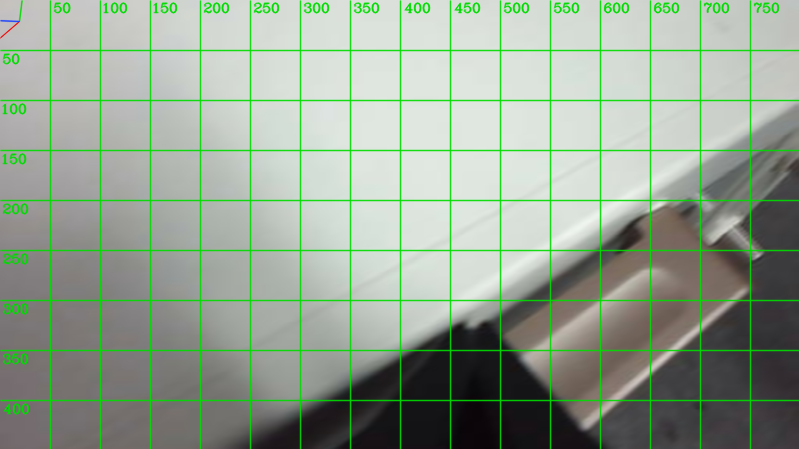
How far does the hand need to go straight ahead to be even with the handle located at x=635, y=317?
Estimated 0.018 m.
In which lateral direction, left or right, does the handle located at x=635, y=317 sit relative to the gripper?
Right, I think.
